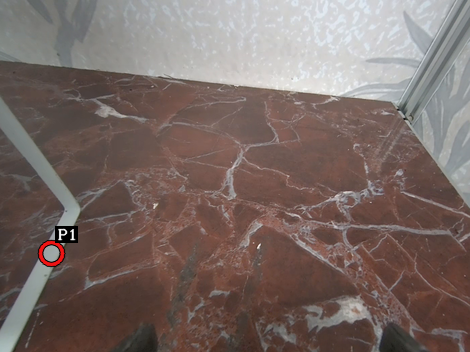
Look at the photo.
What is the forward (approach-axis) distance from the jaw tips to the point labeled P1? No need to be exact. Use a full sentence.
The axial distance from the jaws to the point labeled P1 is 3 in.

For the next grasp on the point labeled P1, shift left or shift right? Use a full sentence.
Compared with the jaws, the point labeled P1 is off to the left.

